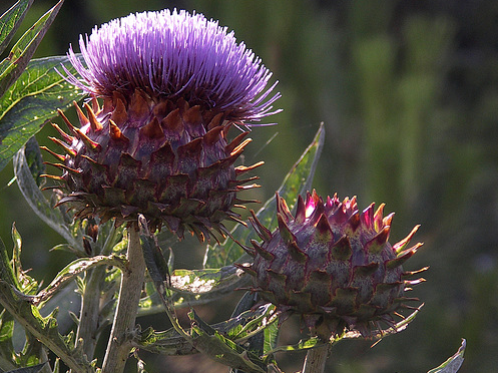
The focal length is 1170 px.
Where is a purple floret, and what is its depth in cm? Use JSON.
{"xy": [174, 64], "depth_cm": 42.6}
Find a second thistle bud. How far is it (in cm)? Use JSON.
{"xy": [333, 266], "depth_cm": 40.2}
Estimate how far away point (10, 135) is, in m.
0.411
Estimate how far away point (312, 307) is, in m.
0.396
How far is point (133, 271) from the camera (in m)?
0.395
